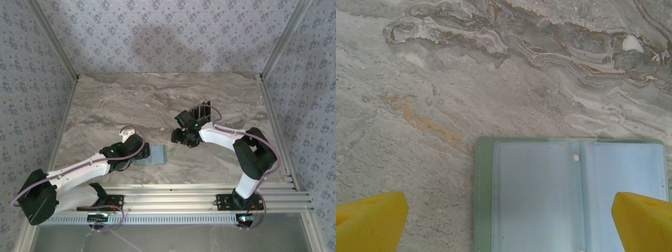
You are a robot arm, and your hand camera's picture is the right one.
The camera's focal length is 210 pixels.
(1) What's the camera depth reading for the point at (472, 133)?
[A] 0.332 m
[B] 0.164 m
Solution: B
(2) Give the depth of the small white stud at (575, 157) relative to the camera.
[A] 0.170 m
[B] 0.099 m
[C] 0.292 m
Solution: A
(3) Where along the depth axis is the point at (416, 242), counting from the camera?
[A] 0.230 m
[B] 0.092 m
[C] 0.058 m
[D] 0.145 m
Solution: D
